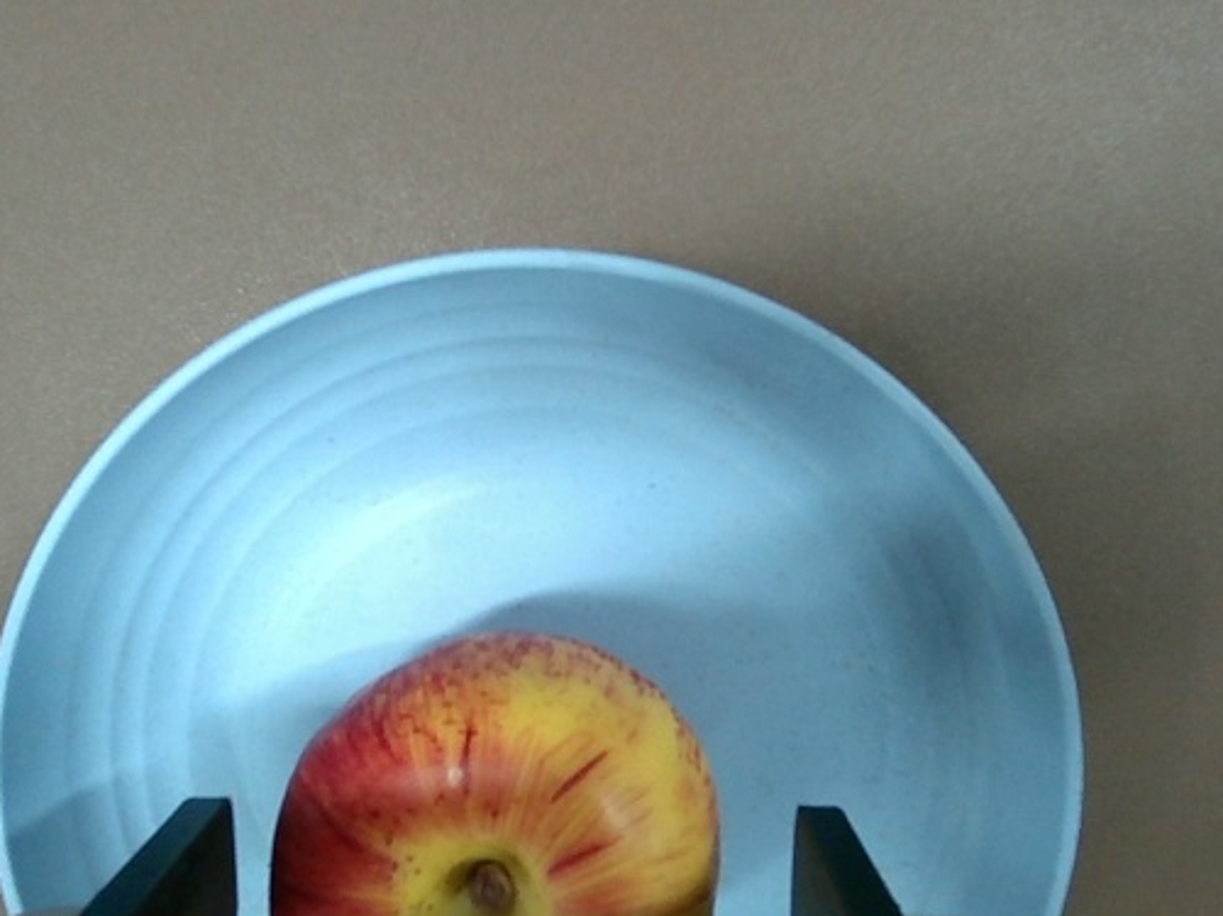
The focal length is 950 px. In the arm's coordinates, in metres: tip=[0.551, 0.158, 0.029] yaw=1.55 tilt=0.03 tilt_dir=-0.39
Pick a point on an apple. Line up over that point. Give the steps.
Apple: pixel (496, 858)
Spot straight below the gripper: (517, 861)
Gap right in the picture ≈ -0.001 m
Gap up in the picture ≈ 0.014 m
Picture right, in the arm's axes = (cos(yaw), sin(yaw)) = (cos(1.55), sin(1.55)) = (0.021, 1.000)
Picture up, in the arm's axes = (-sin(yaw), cos(yaw)) = (-1.000, 0.021)
Move = gap right × picture right + gap up × picture up = -0.001 × (0.021, 1.000) + 0.014 × (-1.000, 0.021) = (-0.014, -0.001) m
Goal = tip + move = (0.551, 0.158) + (-0.014, -0.001) = (0.537, 0.157) m
Distance to move = √((-0.014)² + (-0.001)²) = 0.014 m
Lined up already (within 0.02 m)? 0.014 < 0.02, so yes
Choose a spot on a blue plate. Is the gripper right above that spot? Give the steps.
Blue plate: pixel (621, 455)
Spot straight below the gripper: (517, 861)
Gap right in the picture ≈ 0.020 m
Gap up in the picture ≈ 0.068 m
Picture right, in the arm's axes = (cos(yaw), sin(yaw)) = (cos(1.55), sin(1.55)) = (0.021, 1.000)
Picture up, in the arm's axes = (-sin(yaw), cos(yaw)) = (-1.000, 0.021)
Move = gap right × picture right + gap up × picture up = 0.020 × (0.021, 1.000) + 0.068 × (-1.000, 0.021) = (-0.068, 0.021) m
Goal = tip + move = (0.551, 0.158) + (-0.068, 0.021) = (0.483, 0.179) m
Distance to move = √((-0.068)² + 0.021²) = 0.071 m
Lined up (within 0.02 m)? 0.071 ≥ 0.02, so no
